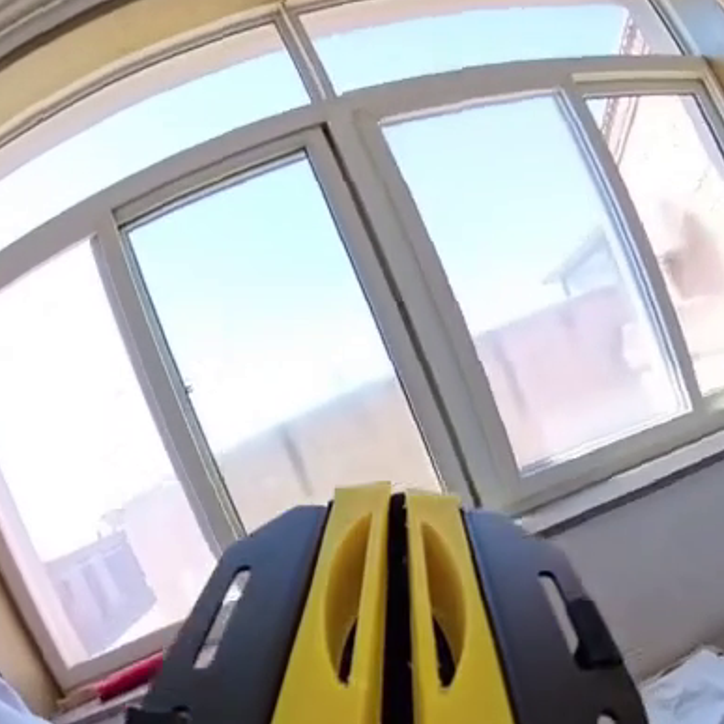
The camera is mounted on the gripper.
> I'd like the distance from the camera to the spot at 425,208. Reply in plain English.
The distance between the lens and the spot at 425,208 is 1.73 m.
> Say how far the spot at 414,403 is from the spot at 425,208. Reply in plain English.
Taking depth into account, the spot at 414,403 and the spot at 425,208 are 0.65 m apart.
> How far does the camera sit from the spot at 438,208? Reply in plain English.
Seen from the camera, the spot at 438,208 lies at a depth of 1.73 m.
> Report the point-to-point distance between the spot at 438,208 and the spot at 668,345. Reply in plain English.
The real-world distance between the spot at 438,208 and the spot at 668,345 is approximately 0.90 m.
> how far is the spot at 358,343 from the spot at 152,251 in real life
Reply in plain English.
Straight-line distance, the spot at 152,251 to the spot at 358,343: 0.72 m.
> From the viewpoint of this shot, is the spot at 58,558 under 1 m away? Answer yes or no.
No
